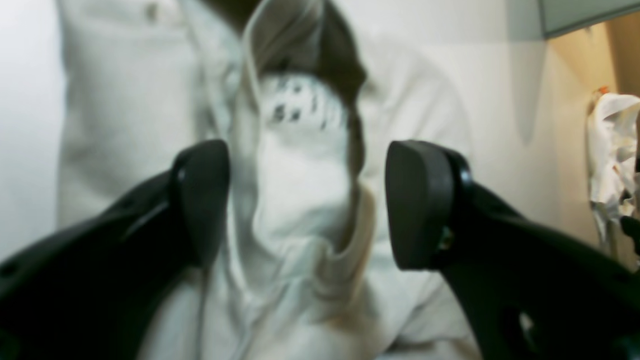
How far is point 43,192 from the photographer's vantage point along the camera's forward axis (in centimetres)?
10.4

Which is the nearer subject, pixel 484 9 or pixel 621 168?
pixel 484 9

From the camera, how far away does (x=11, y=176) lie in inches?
3.87

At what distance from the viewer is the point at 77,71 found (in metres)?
0.113

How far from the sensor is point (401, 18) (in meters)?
0.257

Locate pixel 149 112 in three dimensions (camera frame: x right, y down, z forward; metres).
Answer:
(-0.071, -0.028, 0.124)

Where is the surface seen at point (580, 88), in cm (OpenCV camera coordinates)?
(50.3, -17.7, 59.4)

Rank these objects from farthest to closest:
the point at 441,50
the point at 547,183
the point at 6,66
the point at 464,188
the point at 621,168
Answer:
the point at 621,168 → the point at 547,183 → the point at 441,50 → the point at 6,66 → the point at 464,188

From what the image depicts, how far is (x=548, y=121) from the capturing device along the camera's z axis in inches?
18.81

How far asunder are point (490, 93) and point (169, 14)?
0.349m

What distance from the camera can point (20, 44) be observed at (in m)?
0.104

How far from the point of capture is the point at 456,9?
0.318m

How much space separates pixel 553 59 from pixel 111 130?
2.111 feet

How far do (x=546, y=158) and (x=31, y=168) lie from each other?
56.7 cm

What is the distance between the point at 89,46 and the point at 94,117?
29mm

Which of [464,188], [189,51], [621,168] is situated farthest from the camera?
[621,168]

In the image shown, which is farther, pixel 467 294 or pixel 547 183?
pixel 547 183

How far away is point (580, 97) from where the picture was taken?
59.3 cm

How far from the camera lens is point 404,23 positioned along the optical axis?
259 mm

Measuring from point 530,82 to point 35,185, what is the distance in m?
0.541

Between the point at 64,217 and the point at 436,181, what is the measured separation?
125 mm

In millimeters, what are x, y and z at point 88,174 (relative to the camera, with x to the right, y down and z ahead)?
(-87, -2, 111)

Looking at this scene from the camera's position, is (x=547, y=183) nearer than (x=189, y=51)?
No
